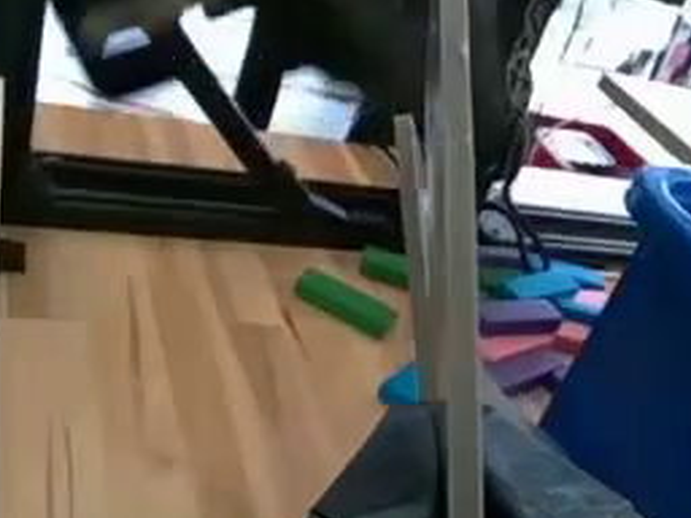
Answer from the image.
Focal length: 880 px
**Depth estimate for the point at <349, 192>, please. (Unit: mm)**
742

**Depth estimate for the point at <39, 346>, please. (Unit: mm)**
515

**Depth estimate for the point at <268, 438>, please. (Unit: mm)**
510

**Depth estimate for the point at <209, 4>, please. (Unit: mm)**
252

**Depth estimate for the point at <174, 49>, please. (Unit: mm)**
279

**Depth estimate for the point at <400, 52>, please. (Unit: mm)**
231

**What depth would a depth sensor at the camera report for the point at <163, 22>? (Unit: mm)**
251

